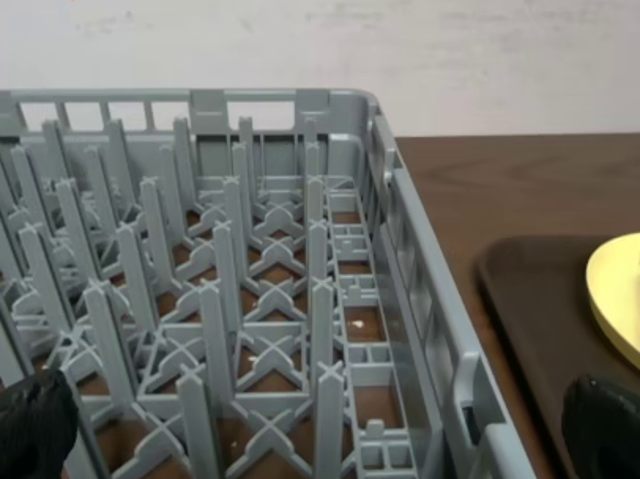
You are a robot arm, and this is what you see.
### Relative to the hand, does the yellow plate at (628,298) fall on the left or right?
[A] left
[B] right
B

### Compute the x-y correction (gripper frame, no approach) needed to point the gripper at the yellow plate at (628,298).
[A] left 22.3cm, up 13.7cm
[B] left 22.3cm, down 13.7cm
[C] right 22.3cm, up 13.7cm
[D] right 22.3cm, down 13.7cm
D

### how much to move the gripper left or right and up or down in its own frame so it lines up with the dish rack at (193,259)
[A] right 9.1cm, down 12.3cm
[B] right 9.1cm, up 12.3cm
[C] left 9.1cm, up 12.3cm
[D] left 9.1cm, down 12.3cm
D

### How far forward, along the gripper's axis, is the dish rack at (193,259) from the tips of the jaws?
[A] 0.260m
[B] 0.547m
A

